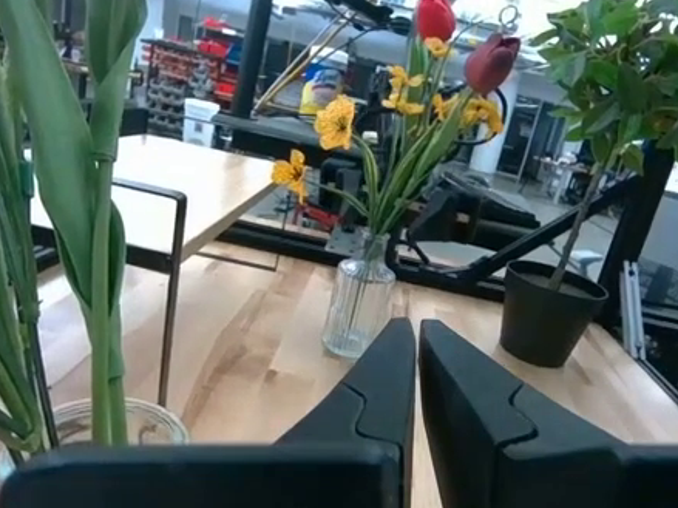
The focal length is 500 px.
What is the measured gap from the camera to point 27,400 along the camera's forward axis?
13.3cm

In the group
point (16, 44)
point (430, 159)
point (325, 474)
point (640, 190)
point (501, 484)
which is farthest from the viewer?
point (640, 190)

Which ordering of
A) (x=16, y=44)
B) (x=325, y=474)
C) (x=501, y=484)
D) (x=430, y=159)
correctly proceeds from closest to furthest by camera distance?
1. (x=325, y=474)
2. (x=501, y=484)
3. (x=16, y=44)
4. (x=430, y=159)

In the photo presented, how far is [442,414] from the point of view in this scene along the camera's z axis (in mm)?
82

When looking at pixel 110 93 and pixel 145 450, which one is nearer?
pixel 145 450

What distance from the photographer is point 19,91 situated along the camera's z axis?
146 millimetres

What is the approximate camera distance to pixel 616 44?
55.1 cm

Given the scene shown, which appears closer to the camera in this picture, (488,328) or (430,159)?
(430,159)

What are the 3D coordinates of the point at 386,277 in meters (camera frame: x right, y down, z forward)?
(0.049, 0.023, 0.501)

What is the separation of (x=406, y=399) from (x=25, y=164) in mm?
125

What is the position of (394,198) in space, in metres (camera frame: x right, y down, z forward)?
(0.054, -0.054, 0.481)

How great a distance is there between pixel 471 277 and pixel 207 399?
0.538 metres

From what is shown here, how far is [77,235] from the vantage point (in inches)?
6.25

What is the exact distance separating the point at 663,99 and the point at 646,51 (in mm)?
57

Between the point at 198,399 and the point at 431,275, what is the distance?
0.512m

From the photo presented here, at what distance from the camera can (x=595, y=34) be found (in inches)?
21.80

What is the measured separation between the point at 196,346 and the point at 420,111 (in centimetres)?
31.7

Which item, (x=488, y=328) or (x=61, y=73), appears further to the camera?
(x=488, y=328)

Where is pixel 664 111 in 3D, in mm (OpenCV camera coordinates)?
(375, -164, 547)

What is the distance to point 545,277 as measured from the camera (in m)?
0.726

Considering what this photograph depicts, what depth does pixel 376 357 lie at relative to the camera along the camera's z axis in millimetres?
85

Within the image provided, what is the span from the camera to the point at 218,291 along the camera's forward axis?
2.072ft

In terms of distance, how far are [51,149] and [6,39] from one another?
1.21 inches
